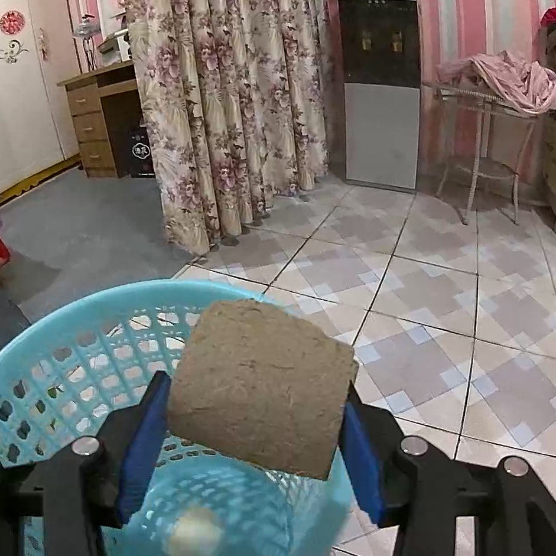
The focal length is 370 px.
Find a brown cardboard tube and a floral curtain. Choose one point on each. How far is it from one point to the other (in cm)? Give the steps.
Brown cardboard tube: pixel (262, 384), depth ≈ 10.2 cm
Floral curtain: pixel (223, 118), depth ≈ 103.6 cm
Gap across the image ≈ 53.3 cm
Depth gap = 103.6 - 10.2 = 93.4 cm
Straight-line distance = sqrt(gap across the image^2 + depth gap^2) = sqrt(53.3^2 + 93.4^2) = 107.5 cm
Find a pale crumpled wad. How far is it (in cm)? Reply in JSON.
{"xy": [195, 537], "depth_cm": 30.1}
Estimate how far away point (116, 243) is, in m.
1.449
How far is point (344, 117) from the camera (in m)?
1.600
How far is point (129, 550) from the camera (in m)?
0.286
